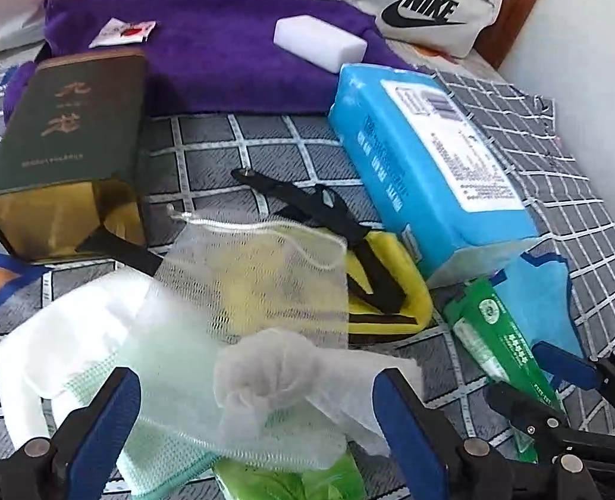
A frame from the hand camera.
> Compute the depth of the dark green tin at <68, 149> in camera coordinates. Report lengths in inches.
Approximately 5.2 in.
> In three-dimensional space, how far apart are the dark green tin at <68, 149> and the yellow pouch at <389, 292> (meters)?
Looks like 0.165 m.
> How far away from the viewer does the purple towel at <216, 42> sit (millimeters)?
Depth: 314 mm.
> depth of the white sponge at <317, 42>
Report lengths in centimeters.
It's about 31.3 cm away.
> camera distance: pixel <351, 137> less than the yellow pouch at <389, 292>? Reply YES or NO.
NO
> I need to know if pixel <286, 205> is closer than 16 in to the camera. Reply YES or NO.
YES
